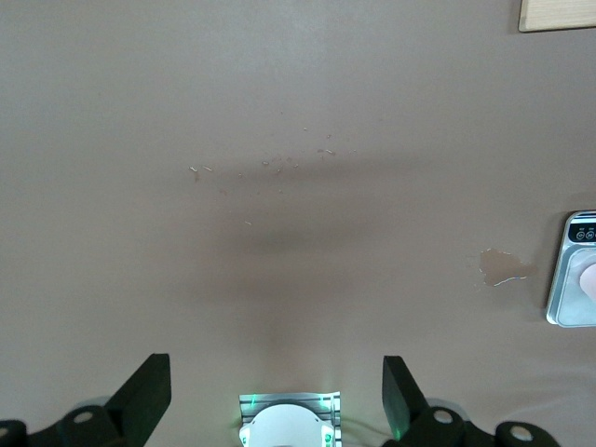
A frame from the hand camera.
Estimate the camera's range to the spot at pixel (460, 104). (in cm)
50.1 cm

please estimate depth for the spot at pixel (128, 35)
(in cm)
47.0 cm

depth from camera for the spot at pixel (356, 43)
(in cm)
47.3 cm

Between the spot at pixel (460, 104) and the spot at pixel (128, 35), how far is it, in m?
0.457 m

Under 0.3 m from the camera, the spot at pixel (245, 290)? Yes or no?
No

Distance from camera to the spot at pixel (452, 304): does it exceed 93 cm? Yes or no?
No

